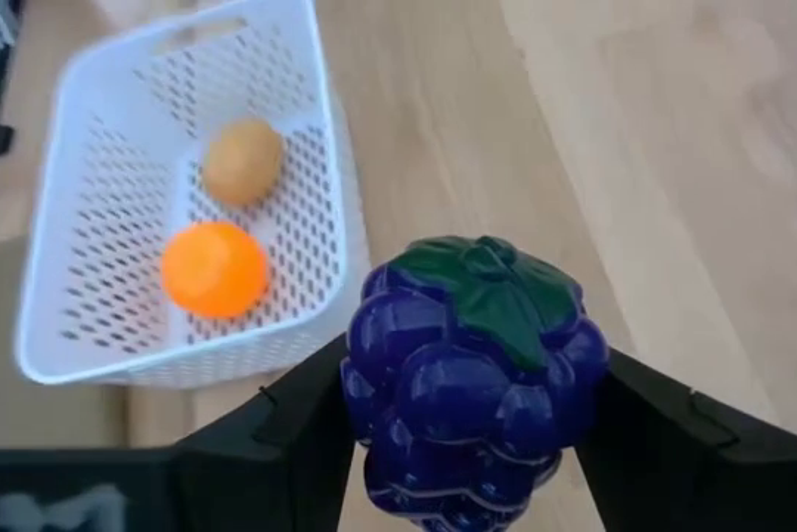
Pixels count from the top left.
Prompt: Would the tan potato be too wide to fit between fingers spread 0.06 meters apart?
Response: no

Prompt: As the camera sees it, how much left or right, up or down, and forward or back does the basket @ (x=219, y=65) need to travel to get to the tan potato @ (x=244, y=152)? [metres]
Response: right by 0.018; down by 0.054; back by 0.007

